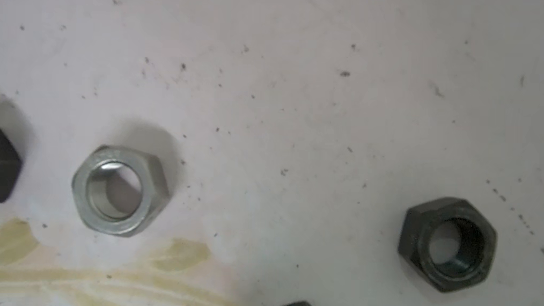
**Question:** Suppose the black nut seen at x=451, y=274 stays put and the silver nut seen at x=105, y=218 gets nudged toward it. Seen from the camera, does the silver nut seen at x=105, y=218 slide right or left?
a) left
b) right
**Answer:** b)

**Question:** Laying a cloth over one half of the frame, left or right, which half leaves the silver nut seen at x=105, y=218 uncovered?
a) right
b) left
**Answer:** a)

**Question:** If the image were cropped to keep only x >= width / 2, would the black nut seen at x=451, y=274 be cut out?
a) yes
b) no
**Answer:** b)

